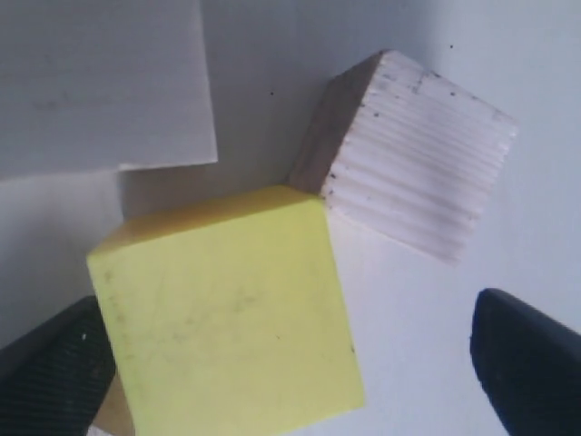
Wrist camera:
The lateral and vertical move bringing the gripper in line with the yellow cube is 0.7 inches to the left and 0.4 inches up.
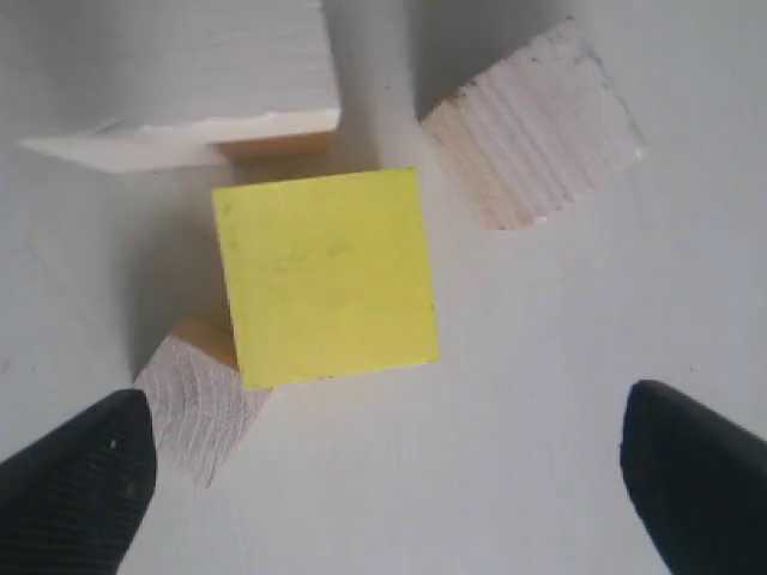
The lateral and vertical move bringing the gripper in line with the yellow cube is 0.7 inches to the left and 0.6 inches up.
